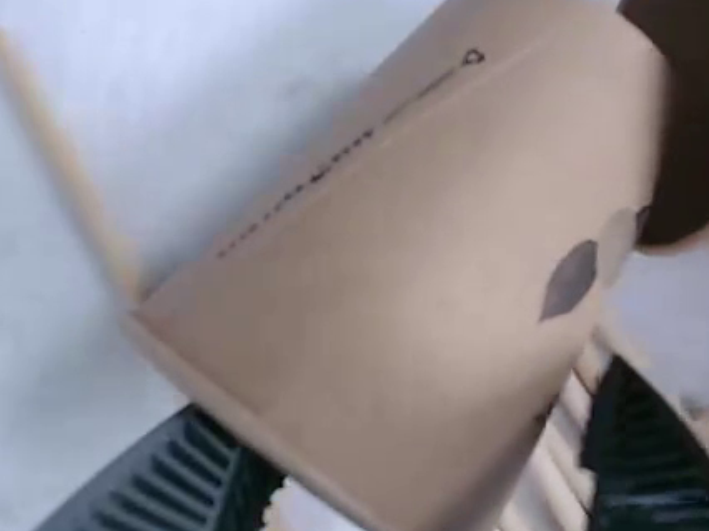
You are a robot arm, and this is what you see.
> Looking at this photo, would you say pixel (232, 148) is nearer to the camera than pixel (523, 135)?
no
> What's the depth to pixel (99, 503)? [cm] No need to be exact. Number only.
9
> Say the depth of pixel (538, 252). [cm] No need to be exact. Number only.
11
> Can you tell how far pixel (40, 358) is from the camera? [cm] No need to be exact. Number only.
15
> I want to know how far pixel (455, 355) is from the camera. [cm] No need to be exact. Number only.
10
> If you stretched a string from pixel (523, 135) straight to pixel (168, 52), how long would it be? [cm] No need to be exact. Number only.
8
